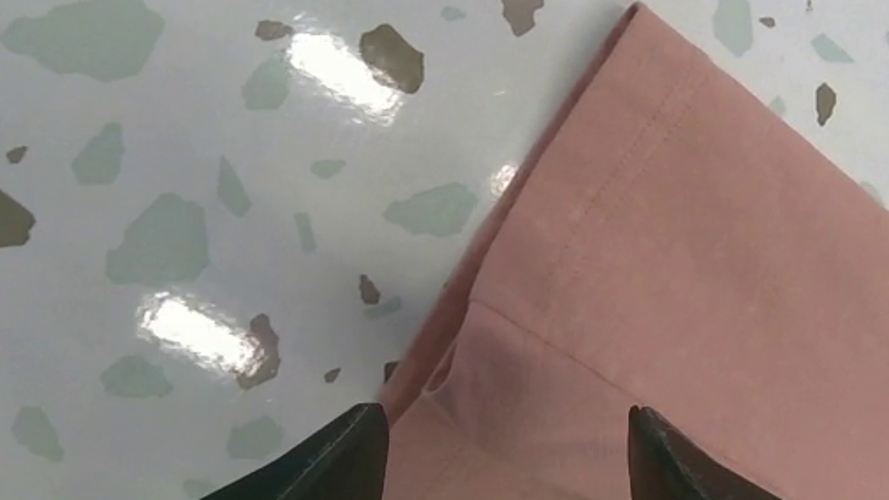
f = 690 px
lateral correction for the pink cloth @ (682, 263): right
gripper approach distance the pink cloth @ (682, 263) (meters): 0.067
